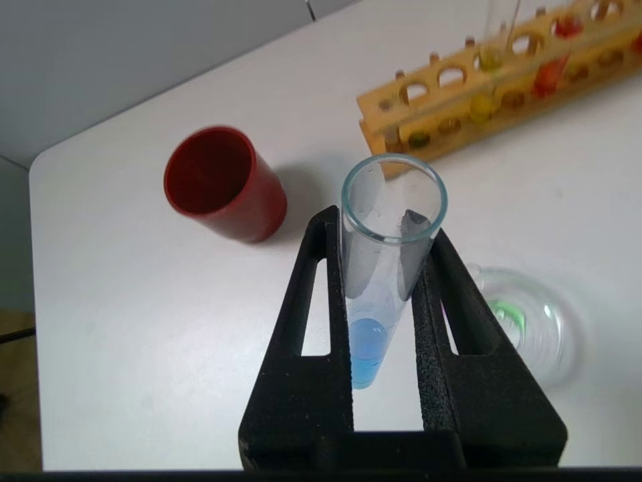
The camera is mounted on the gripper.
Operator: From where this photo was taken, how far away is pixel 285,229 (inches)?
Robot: approximately 16.6 inches
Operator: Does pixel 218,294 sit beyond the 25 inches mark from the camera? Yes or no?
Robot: no
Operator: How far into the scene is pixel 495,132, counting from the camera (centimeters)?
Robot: approximately 39.0 centimeters
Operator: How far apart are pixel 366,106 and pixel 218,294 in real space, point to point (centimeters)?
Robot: approximately 22.3 centimeters
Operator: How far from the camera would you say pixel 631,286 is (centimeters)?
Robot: approximately 32.0 centimeters
